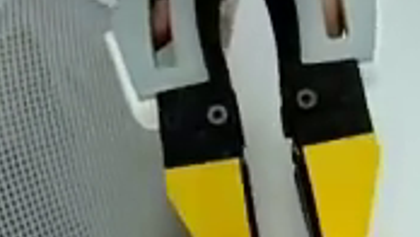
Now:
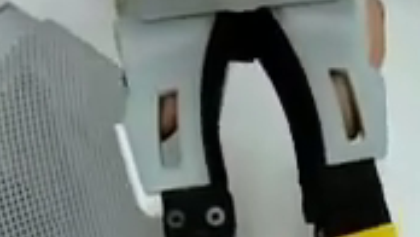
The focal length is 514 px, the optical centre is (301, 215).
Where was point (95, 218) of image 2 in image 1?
[94, 181]
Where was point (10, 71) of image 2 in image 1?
[1, 29]
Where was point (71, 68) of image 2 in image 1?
[65, 26]
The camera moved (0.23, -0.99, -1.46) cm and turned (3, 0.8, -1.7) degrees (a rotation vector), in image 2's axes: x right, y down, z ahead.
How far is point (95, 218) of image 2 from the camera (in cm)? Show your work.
In image 1: (94, 181)
Lens distortion: too large to triangulate
Depth by eye ≈ 27.1 cm
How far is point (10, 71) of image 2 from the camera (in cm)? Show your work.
In image 1: (1, 29)
Lens distortion: too large to triangulate
Depth by eye ≈ 22.0 cm
